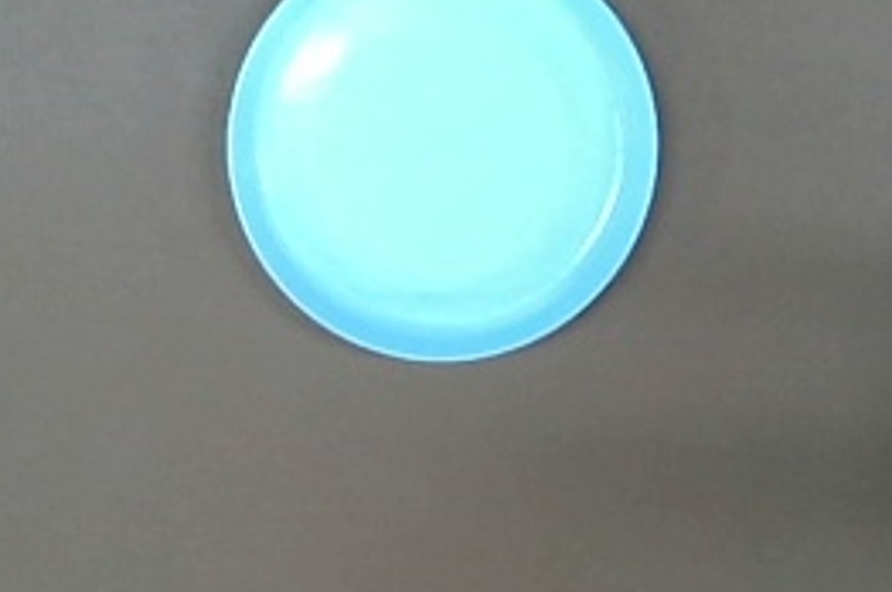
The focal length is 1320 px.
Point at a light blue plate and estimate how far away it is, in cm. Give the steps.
Location: (444, 124)
Endpoints: (229, 144), (655, 144)
Size in pixels = 655 - 229 = 426 px
Physical size ≈ 18.5 cm
Distance = focal length × physical size / size in pixels = 1320 × 18.5 / 426 = 57.3 cm
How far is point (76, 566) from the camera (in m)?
0.616
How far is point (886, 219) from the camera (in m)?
0.591
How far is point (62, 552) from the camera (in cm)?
61.5
